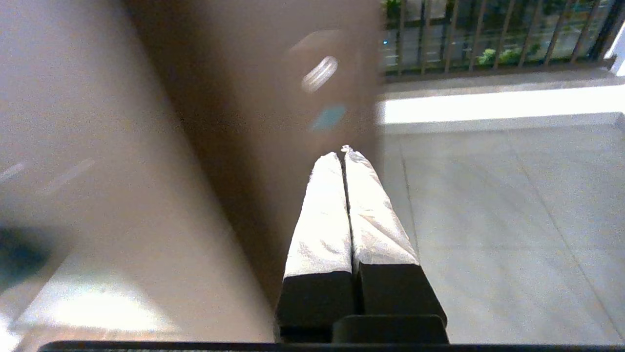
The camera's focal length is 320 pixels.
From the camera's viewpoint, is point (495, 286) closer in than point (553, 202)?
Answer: yes
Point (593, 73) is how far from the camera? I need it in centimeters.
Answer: 190
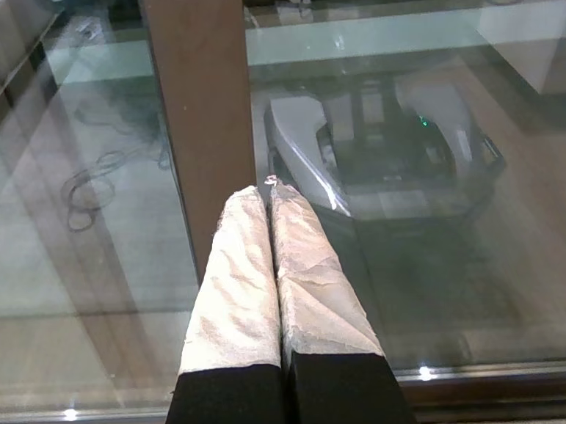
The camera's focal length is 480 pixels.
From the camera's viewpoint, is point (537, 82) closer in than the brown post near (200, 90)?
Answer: no
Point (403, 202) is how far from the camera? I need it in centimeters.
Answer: 65
